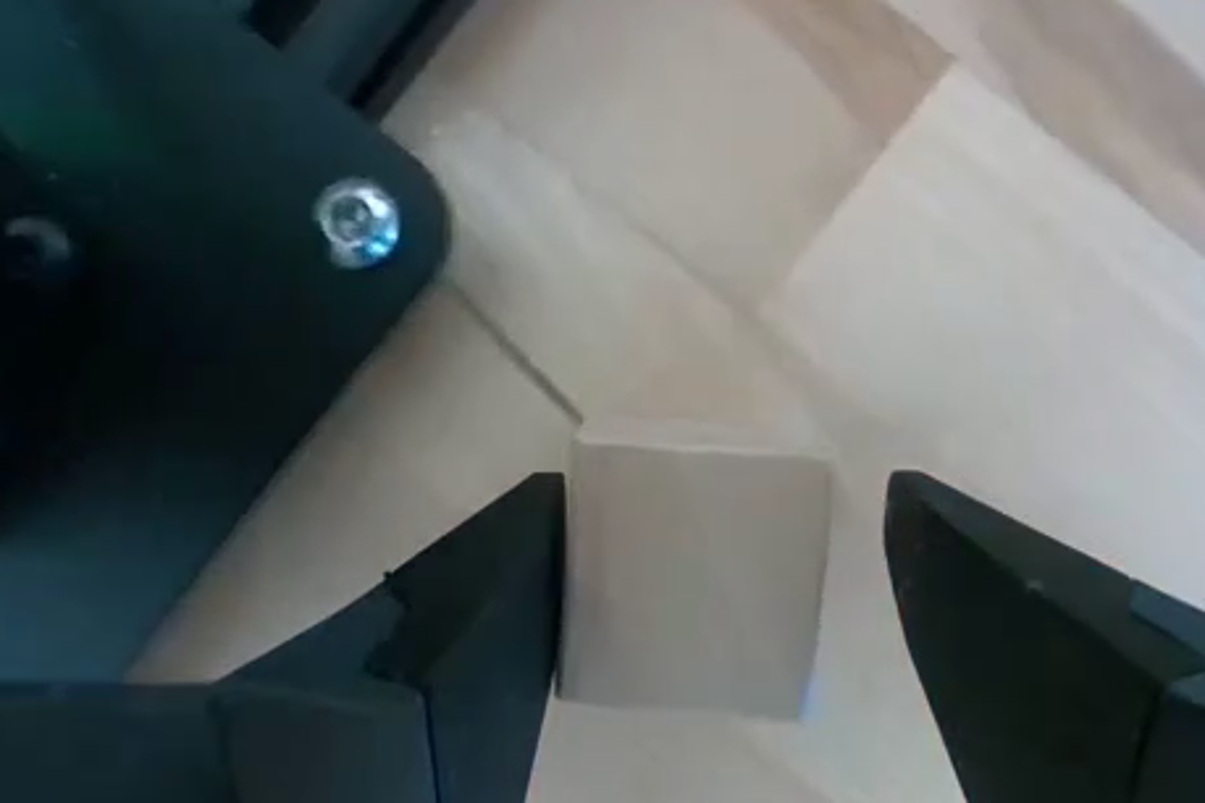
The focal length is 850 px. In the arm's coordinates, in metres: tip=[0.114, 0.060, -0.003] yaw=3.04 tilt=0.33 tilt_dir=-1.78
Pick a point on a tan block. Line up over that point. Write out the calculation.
Tan block: at (697, 502)
Spot straight below the gripper: (711, 513)
Offset right in the image ≈ -0.003 m
Offset up in the image ≈ 0.004 m
Image right, in the arm's axes = (cos(yaw), sin(yaw)) = (cos(3.04), sin(3.04)) = (-0.995, 0.101)
Image up, in the arm's axes = (-sin(yaw), cos(yaw)) = (-0.101, -0.995)
Move = offset right × image right + offset up × image up = -0.003 × (-0.995, 0.101) + 0.004 × (-0.101, -0.995) = (0.003, -0.004) m
New position = tip + move = (0.114, 0.060) + (0.003, -0.004) = (0.117, 0.056) m
Length of the move = √(0.003² + (-0.004)²) = 0.005 m
Lined up to begin with (within 0.02 m)? 0.005 < 0.02, so yes
